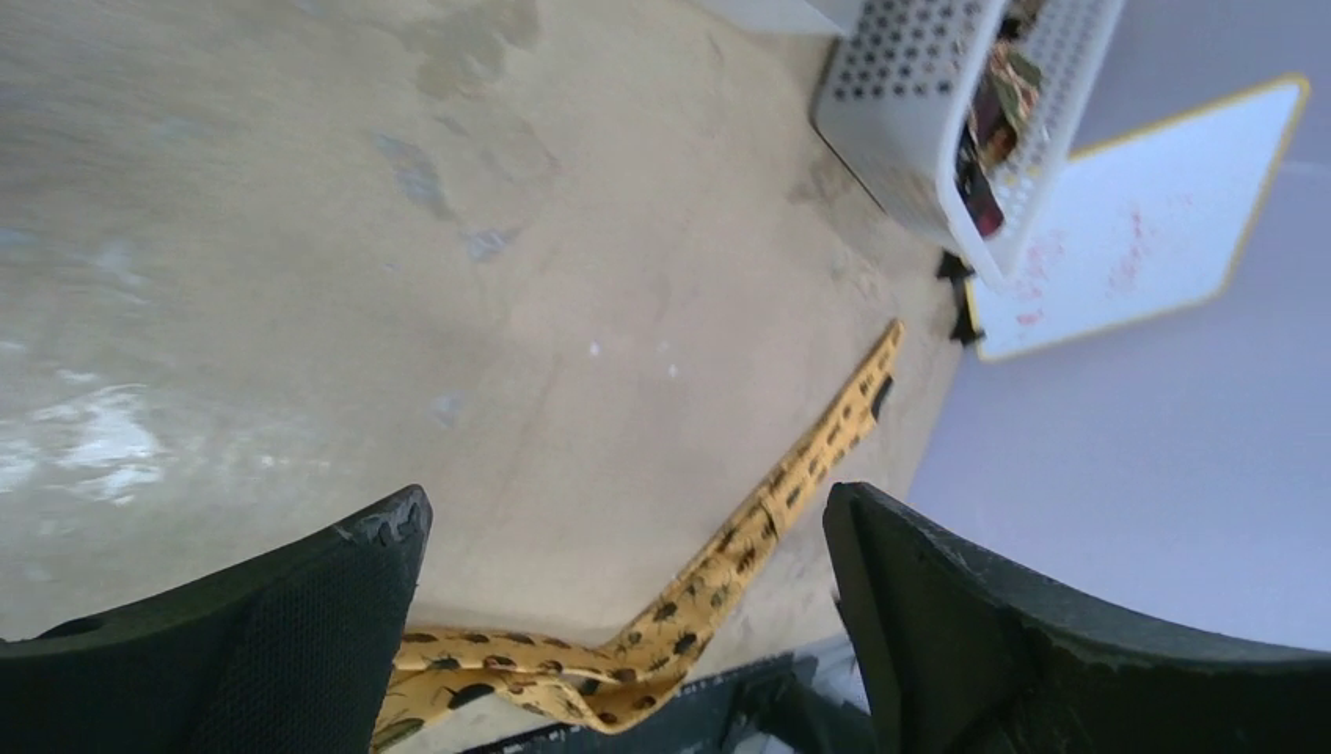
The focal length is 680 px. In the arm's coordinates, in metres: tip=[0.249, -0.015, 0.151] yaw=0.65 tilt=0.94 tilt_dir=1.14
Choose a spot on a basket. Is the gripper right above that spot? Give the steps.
Basket: pixel (903, 71)
Spot straight below the gripper: (330, 339)
Gap right in the picture ≈ 0.298 m
Gap up in the picture ≈ 0.085 m
Picture right, in the arm's axes = (cos(yaw), sin(yaw)) = (cos(0.65), sin(0.65)) = (0.796, 0.605)
Picture up, in the arm's axes = (-sin(yaw), cos(yaw)) = (-0.605, 0.796)
Move = gap right · picture right + gap up · picture up = 0.298 · (0.796, 0.605) + 0.085 · (-0.605, 0.796) = (0.186, 0.248) m
Goal = tip + move = (0.249, -0.015) + (0.186, 0.248) = (0.435, 0.233) m
Length of the move = √(0.186² + 0.248²) = 0.310 m
Lined up (within 0.02 m)? 0.310 ≥ 0.02, so no
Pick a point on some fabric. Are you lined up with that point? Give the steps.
Fabric: pixel (594, 687)
Spot straight below the gripper: (330, 339)
Gap right in the picture ≈ 0.097 m
Gap up in the picture ≈ -0.243 m
Picture right, in the arm's axes = (cos(yaw), sin(yaw)) = (cos(0.65), sin(0.65)) = (0.796, 0.605)
Picture up, in the arm's axes = (-sin(yaw), cos(yaw)) = (-0.605, 0.796)
Move = gap right · picture right + gap up · picture up = 0.097 · (0.796, 0.605) + (-0.243) · (-0.605, 0.796) = (0.224, -0.135) m
Goal = tip + move = (0.249, -0.015) + (0.224, -0.135) = (0.473, -0.150) m
Length of the move = √(0.224² + (-0.135)²) = 0.262 m
Lined up (within 0.02 m)? 0.262 ≥ 0.02, so no
